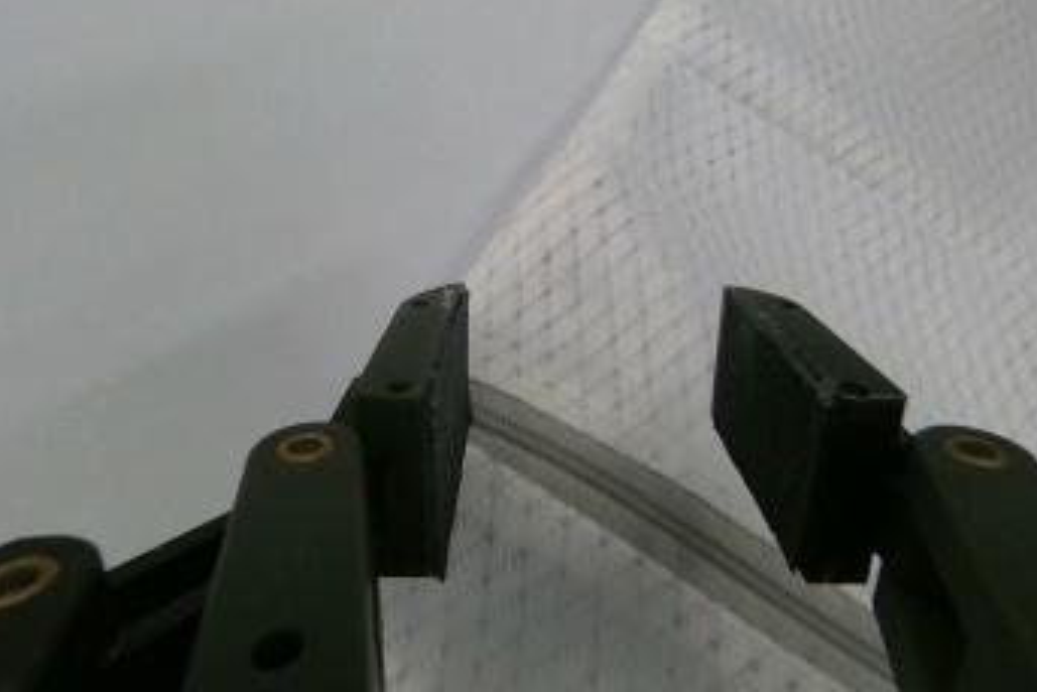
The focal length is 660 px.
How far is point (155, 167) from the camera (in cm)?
14.1
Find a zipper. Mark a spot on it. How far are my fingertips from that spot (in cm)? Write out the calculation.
Where the fingertips would meet: at (587, 341), depth ~ 11.2 cm
Zipper: at (645, 497), depth ~ 11.9 cm
Forward = object depth - fingertip depth = 11.9 - 11.2 = 0.7 cm
Right of the fingertips ~ 1.1 cm
Down from the fingertips ~ 2.9 cm
Straight-line distance = sqrt(forward**2 + right**2 + down**2) = sqrt(0.7**2 + 1.1**2 + 2.9**2) = 3.2 cm
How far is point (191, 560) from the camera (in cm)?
6.7
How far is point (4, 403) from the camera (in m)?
0.12
